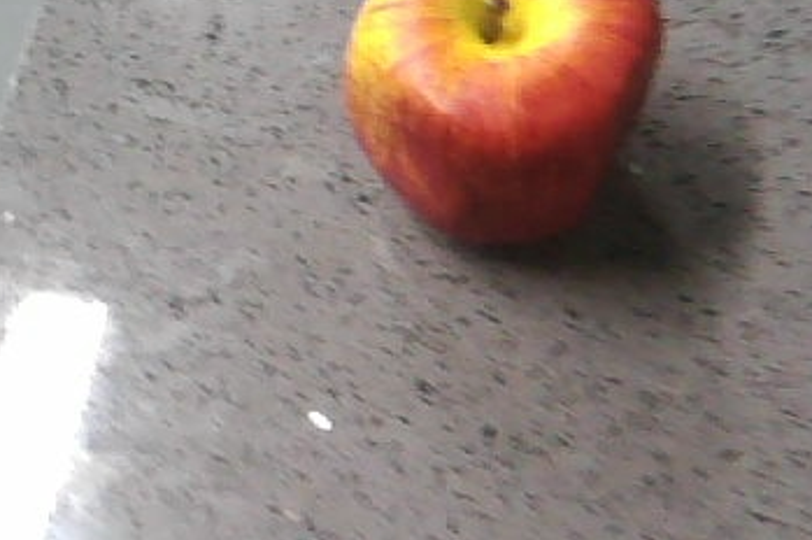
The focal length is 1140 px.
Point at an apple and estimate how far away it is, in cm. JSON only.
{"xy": [506, 47], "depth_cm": 23.5}
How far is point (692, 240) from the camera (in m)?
0.279
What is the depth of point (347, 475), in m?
0.260
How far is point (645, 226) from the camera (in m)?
0.280
